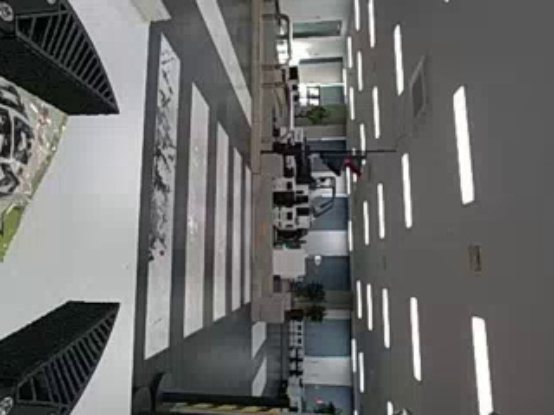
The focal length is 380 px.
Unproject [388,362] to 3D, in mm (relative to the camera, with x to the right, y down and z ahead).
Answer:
(2384, 3333, 8235)

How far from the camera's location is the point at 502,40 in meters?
3.360

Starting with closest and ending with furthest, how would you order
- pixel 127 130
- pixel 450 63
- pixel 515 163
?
pixel 127 130
pixel 515 163
pixel 450 63

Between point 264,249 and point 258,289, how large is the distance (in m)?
0.877

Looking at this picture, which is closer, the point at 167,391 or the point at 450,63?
the point at 167,391

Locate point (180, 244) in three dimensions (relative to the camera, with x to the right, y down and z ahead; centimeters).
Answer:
(-78.3, 30.3, 301.5)

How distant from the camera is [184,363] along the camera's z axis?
303.5cm

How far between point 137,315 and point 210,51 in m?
2.942

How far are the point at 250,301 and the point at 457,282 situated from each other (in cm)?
323.6

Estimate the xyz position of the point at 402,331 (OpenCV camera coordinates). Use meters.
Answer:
(2.263, 2.248, 6.973)

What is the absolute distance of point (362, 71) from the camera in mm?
10973

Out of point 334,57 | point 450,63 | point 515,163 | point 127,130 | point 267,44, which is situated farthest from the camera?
point 334,57

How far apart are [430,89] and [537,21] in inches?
96.42

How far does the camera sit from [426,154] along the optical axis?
549.7 cm

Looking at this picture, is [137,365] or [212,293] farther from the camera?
[212,293]

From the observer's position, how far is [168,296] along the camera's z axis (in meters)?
2.713

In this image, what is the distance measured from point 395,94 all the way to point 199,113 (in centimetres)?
518.8

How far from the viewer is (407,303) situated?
6.591 metres

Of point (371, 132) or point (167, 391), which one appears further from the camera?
point (371, 132)

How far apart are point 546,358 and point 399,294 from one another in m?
4.520

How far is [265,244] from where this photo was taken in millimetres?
7412

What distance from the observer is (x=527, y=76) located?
3004 millimetres

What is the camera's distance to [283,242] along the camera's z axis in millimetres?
10121
